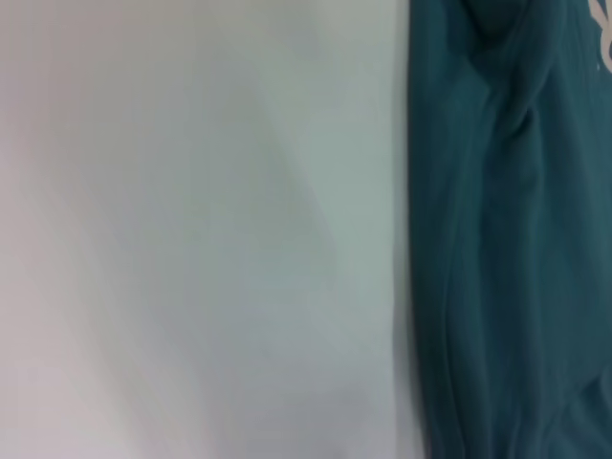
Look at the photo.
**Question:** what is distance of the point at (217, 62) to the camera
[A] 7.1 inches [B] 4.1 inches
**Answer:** [A]

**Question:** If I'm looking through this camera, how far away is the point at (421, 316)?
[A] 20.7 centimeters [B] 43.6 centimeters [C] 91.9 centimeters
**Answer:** [A]

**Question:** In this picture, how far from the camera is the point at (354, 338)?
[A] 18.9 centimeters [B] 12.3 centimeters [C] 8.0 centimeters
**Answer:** [A]

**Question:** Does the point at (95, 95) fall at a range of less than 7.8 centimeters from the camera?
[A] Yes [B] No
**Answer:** [B]

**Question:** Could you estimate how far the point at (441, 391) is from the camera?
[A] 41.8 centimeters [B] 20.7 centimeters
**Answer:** [B]

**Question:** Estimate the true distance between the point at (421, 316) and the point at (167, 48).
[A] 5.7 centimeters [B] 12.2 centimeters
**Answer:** [B]

